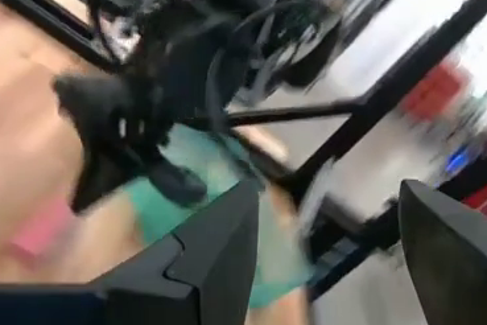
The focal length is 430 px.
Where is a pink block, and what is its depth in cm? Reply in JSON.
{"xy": [41, 233], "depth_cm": 40.4}
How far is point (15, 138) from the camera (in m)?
0.47
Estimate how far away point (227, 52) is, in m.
0.37
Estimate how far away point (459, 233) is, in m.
0.07
